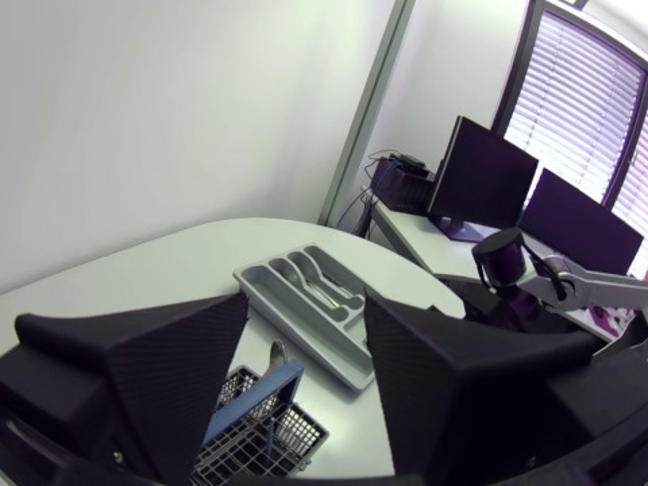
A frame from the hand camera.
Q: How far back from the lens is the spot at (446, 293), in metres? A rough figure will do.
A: 0.94m.
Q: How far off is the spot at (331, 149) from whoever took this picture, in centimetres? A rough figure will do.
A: 136cm.
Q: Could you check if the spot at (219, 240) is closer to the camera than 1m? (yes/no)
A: Yes.
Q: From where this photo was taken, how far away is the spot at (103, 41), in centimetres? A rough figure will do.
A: 36cm.
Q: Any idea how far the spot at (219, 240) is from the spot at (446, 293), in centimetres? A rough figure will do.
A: 72cm.
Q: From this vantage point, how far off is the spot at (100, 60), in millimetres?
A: 376mm.
